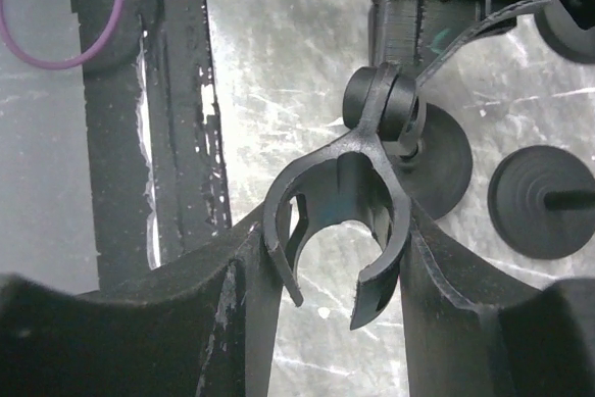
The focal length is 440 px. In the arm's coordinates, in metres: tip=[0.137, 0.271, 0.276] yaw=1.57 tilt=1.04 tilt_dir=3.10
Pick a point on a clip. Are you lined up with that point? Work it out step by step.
Clip: at (347, 158)
Spot straight below the gripper: (342, 205)
Offset right in the image ≈ 0.001 m
Offset up in the image ≈ 0.011 m
Image right, in the arm's axes = (cos(yaw), sin(yaw)) = (cos(1.57), sin(1.57)) = (0.001, 1.000)
Image up, in the arm's axes = (-sin(yaw), cos(yaw)) = (-1.000, 0.001)
Move = offset right · image right + offset up · image up = 0.001 · (0.001, 1.000) + 0.011 · (-1.000, 0.001) = (-0.011, 0.001) m
New position = tip + move = (0.137, 0.271) + (-0.011, 0.001) = (0.126, 0.272) m
Distance to move = √((-0.011)² + 0.001²) = 0.011 m
Lined up (within 0.02 m)? 0.011 < 0.02, so yes
